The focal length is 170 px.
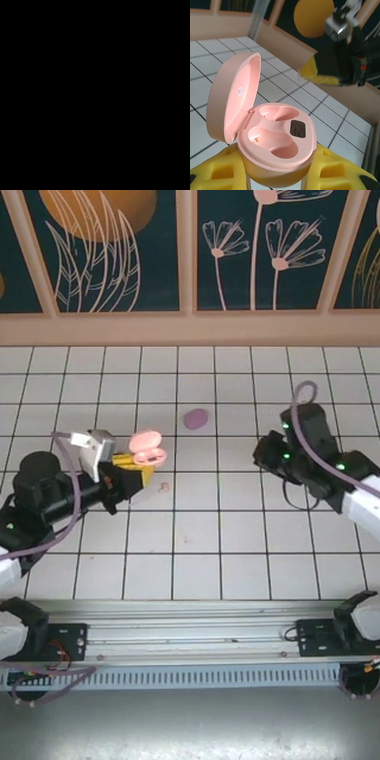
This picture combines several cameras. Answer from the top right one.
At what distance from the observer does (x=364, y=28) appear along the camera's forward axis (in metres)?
0.651

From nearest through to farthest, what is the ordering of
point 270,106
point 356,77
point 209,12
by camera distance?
1. point 270,106
2. point 356,77
3. point 209,12

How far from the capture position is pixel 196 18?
1.897ft

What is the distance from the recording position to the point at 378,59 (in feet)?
0.818

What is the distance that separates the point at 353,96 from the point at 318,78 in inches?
20.50

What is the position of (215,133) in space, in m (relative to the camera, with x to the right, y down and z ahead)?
(-0.031, 0.017, 0.070)

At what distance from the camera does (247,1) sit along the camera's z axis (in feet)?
2.407

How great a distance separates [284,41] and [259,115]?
772 mm

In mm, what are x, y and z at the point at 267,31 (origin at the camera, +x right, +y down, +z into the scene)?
(-90, -322, 847)

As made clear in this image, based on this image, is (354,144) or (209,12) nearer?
(354,144)

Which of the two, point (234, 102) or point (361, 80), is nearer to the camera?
point (234, 102)

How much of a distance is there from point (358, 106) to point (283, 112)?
2.334 feet

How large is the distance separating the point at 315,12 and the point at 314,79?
0.532 meters

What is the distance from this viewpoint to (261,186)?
315 millimetres

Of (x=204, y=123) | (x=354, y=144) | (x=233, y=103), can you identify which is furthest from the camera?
(x=354, y=144)

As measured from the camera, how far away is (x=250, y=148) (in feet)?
0.234

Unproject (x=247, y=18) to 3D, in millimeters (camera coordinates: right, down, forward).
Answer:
(-183, -375, 802)

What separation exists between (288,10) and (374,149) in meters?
0.656

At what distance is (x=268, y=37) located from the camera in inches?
33.63

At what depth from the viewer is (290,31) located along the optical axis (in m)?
0.793

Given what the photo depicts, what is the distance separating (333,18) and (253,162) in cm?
29.1

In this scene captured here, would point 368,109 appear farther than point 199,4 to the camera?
Yes

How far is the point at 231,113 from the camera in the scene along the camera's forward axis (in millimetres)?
86
